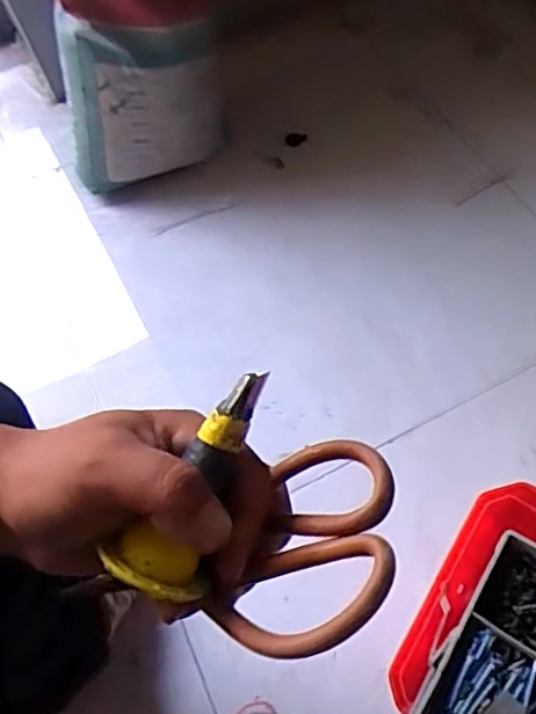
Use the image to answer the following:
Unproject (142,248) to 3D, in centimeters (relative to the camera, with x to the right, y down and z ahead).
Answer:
(-21.3, -18.9, 115.3)

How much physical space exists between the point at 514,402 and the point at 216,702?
0.555m

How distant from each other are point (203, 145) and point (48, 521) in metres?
0.943

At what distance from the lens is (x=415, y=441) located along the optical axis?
0.923 meters

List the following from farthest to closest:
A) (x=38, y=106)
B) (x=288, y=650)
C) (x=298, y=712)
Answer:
(x=38, y=106) → (x=298, y=712) → (x=288, y=650)

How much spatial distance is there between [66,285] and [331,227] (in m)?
0.592

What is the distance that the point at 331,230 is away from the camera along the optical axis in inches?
44.44

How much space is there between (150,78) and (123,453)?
2.769ft

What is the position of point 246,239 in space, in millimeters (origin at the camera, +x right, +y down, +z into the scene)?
(-34, -201, 1115)

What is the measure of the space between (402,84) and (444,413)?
713 mm

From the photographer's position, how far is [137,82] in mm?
980

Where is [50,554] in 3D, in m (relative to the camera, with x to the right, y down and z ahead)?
(-0.101, 0.092, 0.326)

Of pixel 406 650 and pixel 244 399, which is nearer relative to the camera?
pixel 244 399

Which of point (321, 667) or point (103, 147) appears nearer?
point (321, 667)

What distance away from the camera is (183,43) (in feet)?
3.131

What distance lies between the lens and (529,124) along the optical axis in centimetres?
111.7

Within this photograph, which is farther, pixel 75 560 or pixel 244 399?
pixel 75 560

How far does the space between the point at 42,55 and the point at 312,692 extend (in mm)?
1196

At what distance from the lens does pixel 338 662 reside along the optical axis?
0.813 meters

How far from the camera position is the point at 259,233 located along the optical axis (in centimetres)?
112.7

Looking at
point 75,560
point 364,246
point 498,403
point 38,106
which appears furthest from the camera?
point 38,106

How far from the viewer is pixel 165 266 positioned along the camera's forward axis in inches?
44.43

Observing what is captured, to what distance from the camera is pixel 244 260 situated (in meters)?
1.089
